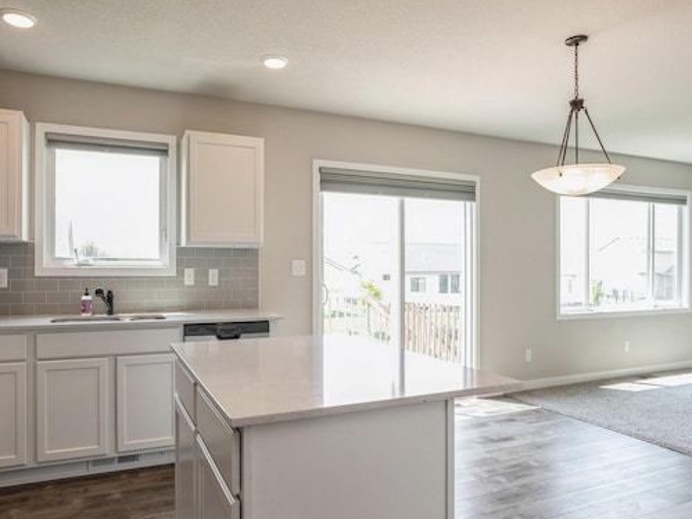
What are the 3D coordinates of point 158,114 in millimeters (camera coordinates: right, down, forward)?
(-1343, -1038, 3527)

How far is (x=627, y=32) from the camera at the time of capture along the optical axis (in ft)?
9.03

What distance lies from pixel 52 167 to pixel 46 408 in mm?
1565

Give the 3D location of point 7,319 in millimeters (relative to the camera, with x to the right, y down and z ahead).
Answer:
(-2019, 360, 2895)

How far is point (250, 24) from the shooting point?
8.49ft

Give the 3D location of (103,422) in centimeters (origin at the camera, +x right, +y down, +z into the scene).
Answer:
(-142, 95, 286)

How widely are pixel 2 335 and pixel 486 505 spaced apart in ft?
8.96

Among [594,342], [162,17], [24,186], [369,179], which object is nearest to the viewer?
[162,17]

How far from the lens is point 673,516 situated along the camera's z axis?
2.55 meters

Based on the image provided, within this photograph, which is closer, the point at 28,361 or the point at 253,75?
the point at 28,361

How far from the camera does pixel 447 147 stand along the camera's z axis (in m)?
4.71

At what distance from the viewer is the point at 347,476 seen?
1.34 metres

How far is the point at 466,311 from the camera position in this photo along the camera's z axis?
482cm

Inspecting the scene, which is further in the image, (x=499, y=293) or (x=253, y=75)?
(x=499, y=293)

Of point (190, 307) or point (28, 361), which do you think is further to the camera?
point (190, 307)

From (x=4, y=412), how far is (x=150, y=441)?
2.62ft

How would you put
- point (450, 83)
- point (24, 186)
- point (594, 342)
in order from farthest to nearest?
point (594, 342)
point (450, 83)
point (24, 186)

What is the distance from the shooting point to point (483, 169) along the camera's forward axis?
4897 mm

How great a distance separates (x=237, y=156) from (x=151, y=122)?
703mm

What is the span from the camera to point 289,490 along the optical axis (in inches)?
49.4

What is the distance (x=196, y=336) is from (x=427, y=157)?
266cm

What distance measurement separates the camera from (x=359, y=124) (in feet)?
14.0

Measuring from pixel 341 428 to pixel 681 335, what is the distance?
6390 millimetres
